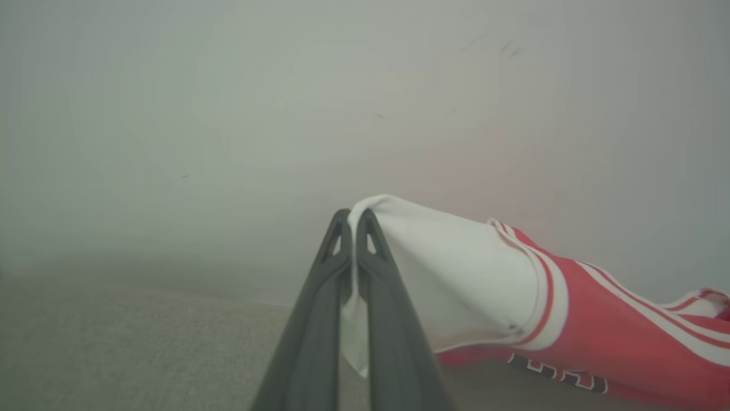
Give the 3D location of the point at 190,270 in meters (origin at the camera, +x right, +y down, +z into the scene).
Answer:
(-0.258, 0.096, 0.419)

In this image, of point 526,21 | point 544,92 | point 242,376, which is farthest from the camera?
point 544,92

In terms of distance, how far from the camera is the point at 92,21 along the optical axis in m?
0.26

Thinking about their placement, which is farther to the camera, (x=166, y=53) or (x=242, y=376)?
(x=166, y=53)

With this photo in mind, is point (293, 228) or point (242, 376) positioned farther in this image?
point (293, 228)

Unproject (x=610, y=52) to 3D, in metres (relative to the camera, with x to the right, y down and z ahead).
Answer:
(0.252, -0.157, 0.273)

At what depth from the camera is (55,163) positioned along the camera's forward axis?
0.34 meters

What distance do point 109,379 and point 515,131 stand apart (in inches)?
16.47

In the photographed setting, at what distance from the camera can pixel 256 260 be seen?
1.341ft

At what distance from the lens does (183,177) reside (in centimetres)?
34.5

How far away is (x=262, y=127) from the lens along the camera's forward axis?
31.4 cm

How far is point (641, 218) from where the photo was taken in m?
0.37

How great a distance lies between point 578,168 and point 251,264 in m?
0.45

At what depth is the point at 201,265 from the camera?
415mm

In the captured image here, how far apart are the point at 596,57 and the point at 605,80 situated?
2.8 cm

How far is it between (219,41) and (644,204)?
1.795ft

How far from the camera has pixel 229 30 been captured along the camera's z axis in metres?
0.27
